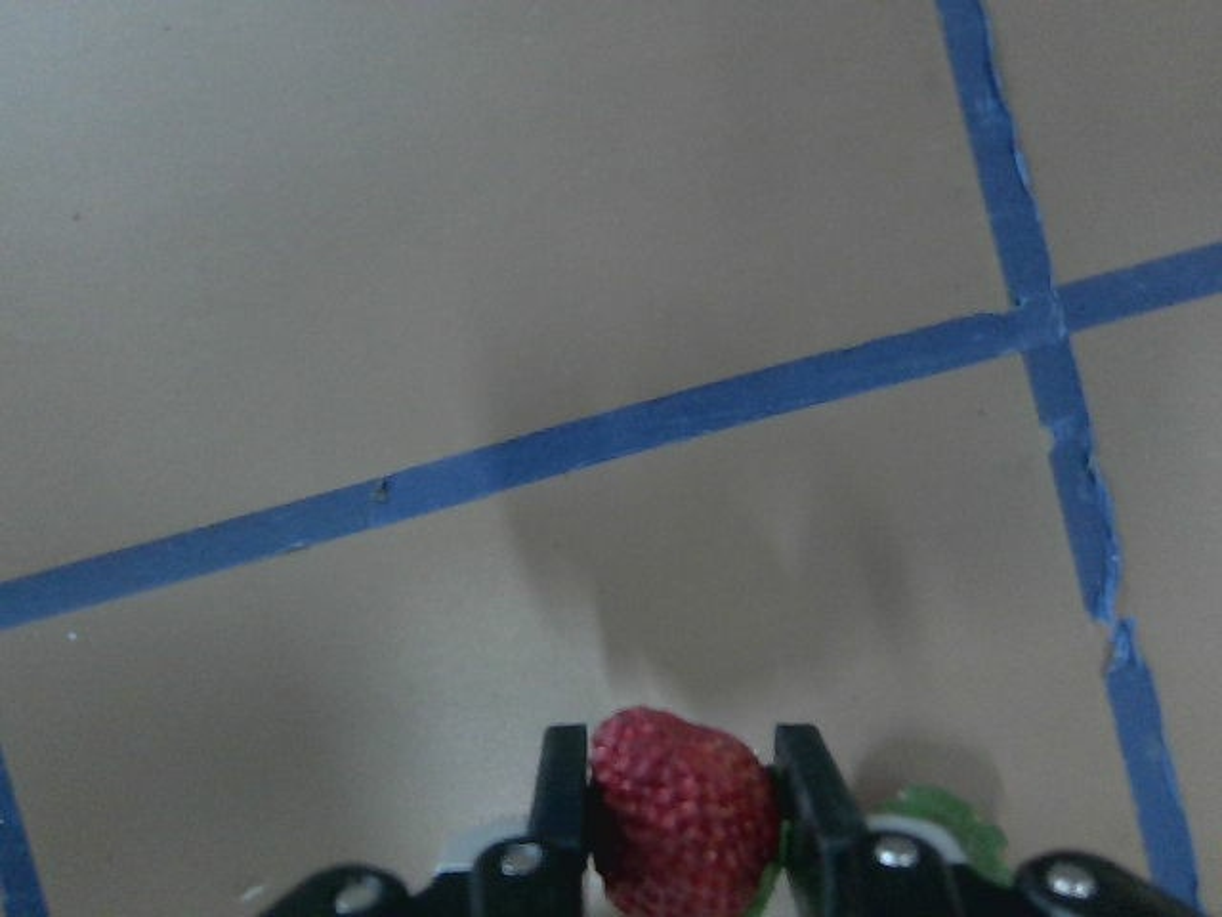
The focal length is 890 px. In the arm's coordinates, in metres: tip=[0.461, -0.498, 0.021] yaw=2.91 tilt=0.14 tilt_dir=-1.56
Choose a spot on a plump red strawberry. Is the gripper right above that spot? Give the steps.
Plump red strawberry: at (682, 820)
Where the gripper would land: (681, 780)
Offset right in the image ≈ 0.000 m
Offset up in the image ≈ -0.001 m
Image right, in the arm's axes = (cos(yaw), sin(yaw)) = (cos(2.91), sin(2.91)) = (-0.973, 0.230)
Image up, in the arm's axes = (-sin(yaw), cos(yaw)) = (-0.230, -0.973)
Move = offset right · image right + offset up · image up = 0.000 · (-0.973, 0.230) + (-0.001) · (-0.230, -0.973) = (0.000, 0.001) m
New position = tip + move = (0.461, -0.498) + (0.000, 0.001) = (0.461, -0.497) m
Distance to move = √(0.000² + 0.001²) = 0.001 m
Lined up (within 0.02 m)? 0.001 < 0.02, so yes
